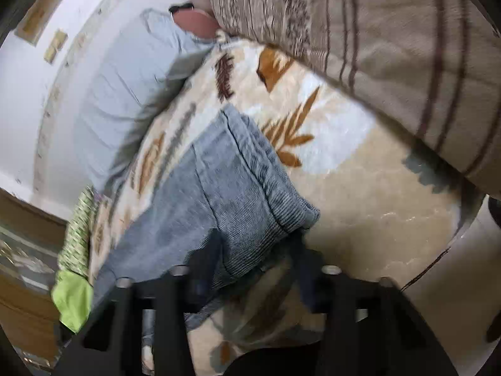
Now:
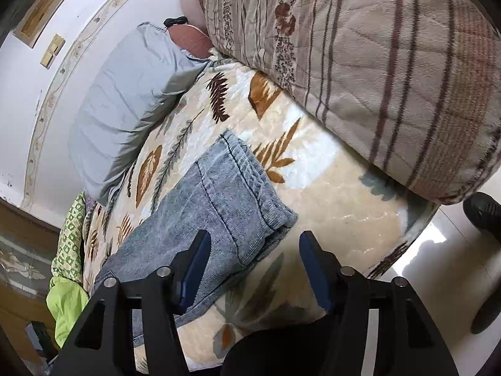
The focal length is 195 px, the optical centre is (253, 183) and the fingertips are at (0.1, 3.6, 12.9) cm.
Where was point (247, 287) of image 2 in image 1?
[249, 302]
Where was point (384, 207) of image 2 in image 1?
[434, 203]
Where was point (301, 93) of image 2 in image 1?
[319, 56]
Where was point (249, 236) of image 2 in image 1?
[245, 239]
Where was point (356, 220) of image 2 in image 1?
[399, 221]
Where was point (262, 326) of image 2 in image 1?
[267, 345]
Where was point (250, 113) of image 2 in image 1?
[258, 87]
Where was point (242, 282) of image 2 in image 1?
[244, 295]
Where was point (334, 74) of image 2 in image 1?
[363, 21]
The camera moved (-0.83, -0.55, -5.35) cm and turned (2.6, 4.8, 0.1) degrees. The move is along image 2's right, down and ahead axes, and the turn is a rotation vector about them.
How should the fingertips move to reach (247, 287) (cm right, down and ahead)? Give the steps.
In image 1: (249, 302)
Lens distortion: too large to triangulate
Depth ~ 18.7 cm
Right of the camera ~ -0.7 cm
Down from the camera ~ 11.1 cm
Offset = (right, down, depth) - fingertips = (-0.7, 11.1, 18.7) - (0.1, 3.6, 12.9) = (-0.8, 7.5, 5.8) cm
Between the fingers? no
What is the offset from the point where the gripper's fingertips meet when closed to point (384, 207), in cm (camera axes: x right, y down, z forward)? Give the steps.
In image 1: (434, 203)
Lens distortion: too large to triangulate
Depth ~ 14.3 cm
Right of the camera ~ 11.6 cm
Down from the camera ~ 2.2 cm
Offset = (right, down, depth) - fingertips = (11.6, 2.2, 14.3) - (0.1, 3.6, 12.9) = (11.5, -1.4, 1.4) cm
Between the fingers? no
